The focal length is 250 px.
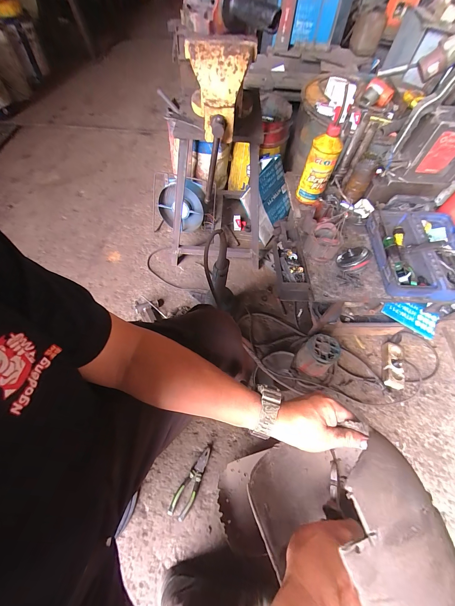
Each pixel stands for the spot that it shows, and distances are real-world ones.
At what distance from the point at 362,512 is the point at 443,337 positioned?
1028mm

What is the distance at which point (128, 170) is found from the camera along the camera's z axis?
4.453 feet

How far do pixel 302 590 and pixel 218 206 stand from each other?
1.16 metres

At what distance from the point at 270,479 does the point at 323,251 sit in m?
0.55

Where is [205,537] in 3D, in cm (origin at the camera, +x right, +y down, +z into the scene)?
(-5.6, 59.4, 62.8)

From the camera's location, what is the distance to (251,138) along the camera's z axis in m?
0.67

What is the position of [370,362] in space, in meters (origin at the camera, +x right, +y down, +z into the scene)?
(0.513, 0.216, 0.893)

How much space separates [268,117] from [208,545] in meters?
1.63

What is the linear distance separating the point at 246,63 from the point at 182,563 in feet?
3.69

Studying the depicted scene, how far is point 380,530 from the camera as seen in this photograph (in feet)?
0.72

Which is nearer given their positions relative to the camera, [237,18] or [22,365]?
[22,365]

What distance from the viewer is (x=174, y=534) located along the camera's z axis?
0.63 metres

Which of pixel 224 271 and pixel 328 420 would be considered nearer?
pixel 328 420

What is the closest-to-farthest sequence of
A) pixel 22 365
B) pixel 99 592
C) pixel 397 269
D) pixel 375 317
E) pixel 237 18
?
pixel 22 365, pixel 99 592, pixel 237 18, pixel 397 269, pixel 375 317

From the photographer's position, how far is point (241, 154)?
110.1cm

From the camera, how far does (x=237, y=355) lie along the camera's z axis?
0.44 metres

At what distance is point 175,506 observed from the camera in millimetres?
650

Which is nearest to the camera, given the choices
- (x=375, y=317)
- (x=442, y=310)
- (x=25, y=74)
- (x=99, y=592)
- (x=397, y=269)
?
(x=99, y=592)

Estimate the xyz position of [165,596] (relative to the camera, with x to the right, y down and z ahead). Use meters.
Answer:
(-0.132, 0.621, 0.525)

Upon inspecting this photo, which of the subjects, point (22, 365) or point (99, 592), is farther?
point (99, 592)

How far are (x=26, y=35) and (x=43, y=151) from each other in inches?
37.34

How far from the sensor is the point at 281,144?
107.9 cm

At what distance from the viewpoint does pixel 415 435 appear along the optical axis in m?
0.78
